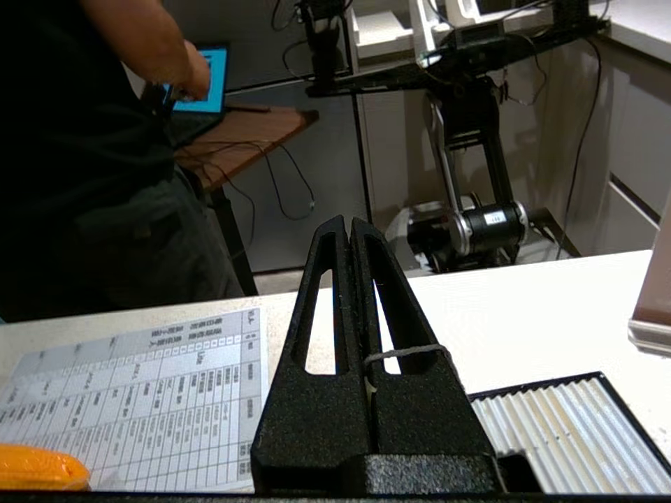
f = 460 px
Operator: Could you estimate how far the surface at (504,200) is from the camera? [m] A rough figure will do.
Robot: approx. 1.3 m
Operator: Between the surface at (521,66) and the surface at (652,319), which is further from where the shot was taken?
Robot: the surface at (521,66)
Operator: Estimate the depth separation of the surface at (599,221) relative to the surface at (280,25). [m] A rough figure will do.
Robot: approx. 0.2 m
Operator: How far is the surface at (504,200) from the surface at (599,221)? [m] A rough figure will do.
Robot: approx. 0.4 m
Operator: depth check: the surface at (648,219) vs the surface at (198,392), which is farther
Robot: the surface at (648,219)
Operator: What is the distance between the surface at (521,66) and the surface at (648,219), measured point to point? [m] A rough figure will do.
Robot: approx. 0.6 m
Operator: If you measured straight from the surface at (652,319) to the surface at (198,392) with a ruler, what would you get? [m] A rough figure will do.
Robot: approx. 0.4 m
